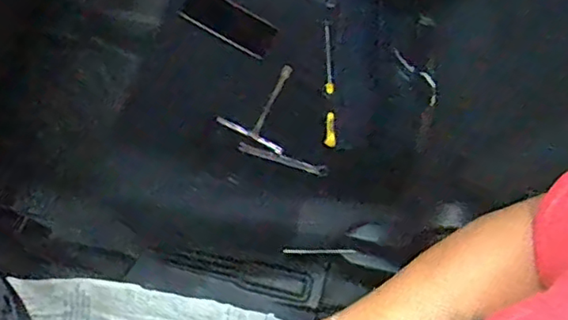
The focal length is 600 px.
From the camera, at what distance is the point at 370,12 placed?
1.083 meters

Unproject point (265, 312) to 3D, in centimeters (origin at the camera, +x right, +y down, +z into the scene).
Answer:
(-3.3, 27.1, 106.6)

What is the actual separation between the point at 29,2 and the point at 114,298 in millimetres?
523

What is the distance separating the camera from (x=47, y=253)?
1.095 meters

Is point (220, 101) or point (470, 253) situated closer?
point (470, 253)

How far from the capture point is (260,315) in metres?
1.061

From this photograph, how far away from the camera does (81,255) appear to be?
3.582ft

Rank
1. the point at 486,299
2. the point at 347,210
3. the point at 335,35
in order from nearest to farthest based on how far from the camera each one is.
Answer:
the point at 486,299 < the point at 347,210 < the point at 335,35

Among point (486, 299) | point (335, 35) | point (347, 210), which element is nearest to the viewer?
point (486, 299)

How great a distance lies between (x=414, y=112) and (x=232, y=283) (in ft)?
1.460

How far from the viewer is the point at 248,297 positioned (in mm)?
1081

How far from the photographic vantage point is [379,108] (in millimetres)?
1024

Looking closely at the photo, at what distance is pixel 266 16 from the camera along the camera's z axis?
41.15 inches

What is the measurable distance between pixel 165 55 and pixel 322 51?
0.873 ft

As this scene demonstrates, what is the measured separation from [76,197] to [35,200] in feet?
0.230

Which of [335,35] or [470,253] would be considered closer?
[470,253]

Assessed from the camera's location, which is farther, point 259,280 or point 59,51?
point 259,280

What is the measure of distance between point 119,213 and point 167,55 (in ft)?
0.977

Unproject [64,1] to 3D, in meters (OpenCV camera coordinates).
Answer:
(-0.347, -0.251, 0.947)

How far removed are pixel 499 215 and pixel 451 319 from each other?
0.335 ft

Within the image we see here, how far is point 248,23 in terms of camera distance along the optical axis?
102.0 centimetres

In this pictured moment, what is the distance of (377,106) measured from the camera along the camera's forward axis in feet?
3.368

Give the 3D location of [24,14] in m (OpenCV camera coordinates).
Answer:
(-0.404, -0.226, 0.931)
